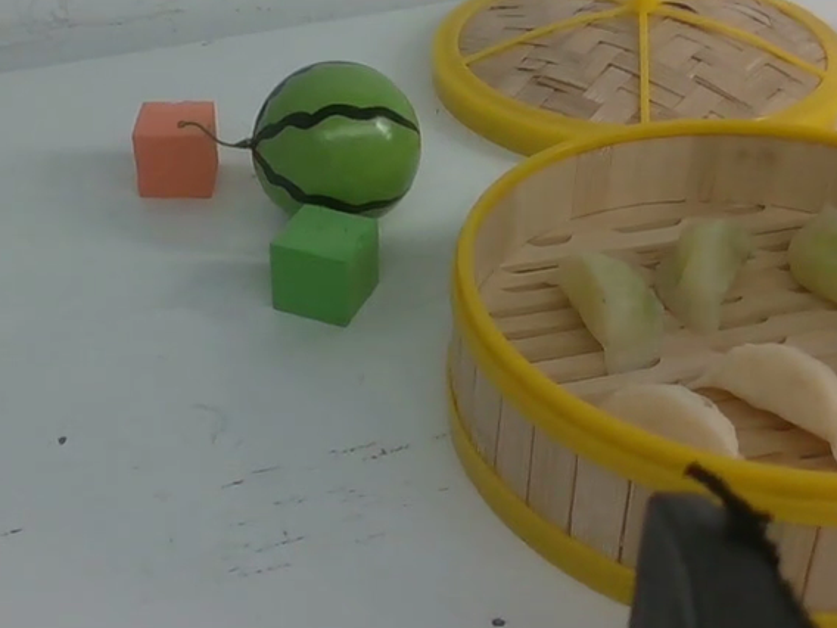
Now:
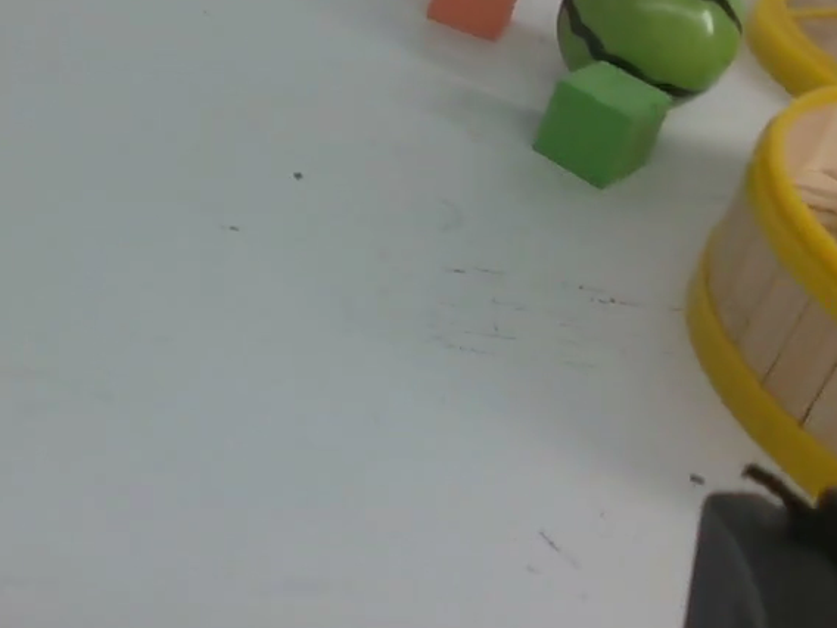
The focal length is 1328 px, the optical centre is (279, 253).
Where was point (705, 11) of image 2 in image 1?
[377, 123]
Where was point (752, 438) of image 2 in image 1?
[537, 552]
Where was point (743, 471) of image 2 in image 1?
[538, 589]
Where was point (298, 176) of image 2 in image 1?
[60, 438]
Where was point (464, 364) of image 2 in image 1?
[264, 586]
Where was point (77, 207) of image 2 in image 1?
out of view
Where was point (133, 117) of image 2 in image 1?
out of view
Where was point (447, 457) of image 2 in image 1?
out of view
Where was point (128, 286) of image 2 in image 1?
out of view
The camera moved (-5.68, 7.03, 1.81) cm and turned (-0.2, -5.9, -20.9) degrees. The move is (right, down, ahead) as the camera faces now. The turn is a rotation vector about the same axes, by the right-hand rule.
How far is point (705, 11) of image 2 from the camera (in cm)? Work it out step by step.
Match in image 1: (377, 123)
Lens distortion: small
Without the rotation = (377, 123) rotated by (0.2, 5.9, 20.9) degrees = (555, 186)
Parallax in y = 186 − 11 = 175 px
Pixels from centre = 186 − 253 = -67 px
Depth = (focal length × move down − pixels from centre × move ahead) / parallax = (1328 × 7.03 − (-67) × 1.81) / 175 = (9335.84 − (-121.27)) / 175 = 9457.11 / 175 = 54.0 cm
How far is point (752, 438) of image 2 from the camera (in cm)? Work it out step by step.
Match in image 1: (537, 552)
Lens distortion: small
Without the rotation = (537, 552) rotated by (0.2, 5.9, 20.9) degrees = (552, 652)
Parallax in y = 652 − 438 = 214 px
Pixels from centre = 652 − 253 = 399 px
Depth = (focal length × move down − pixels from centre × move ahead) / parallax = (1328 × 7.03 − 399 × 1.81) / 214 = (9335.84 − 722.19) / 214 = 8613.65 / 214 = 40.3 cm
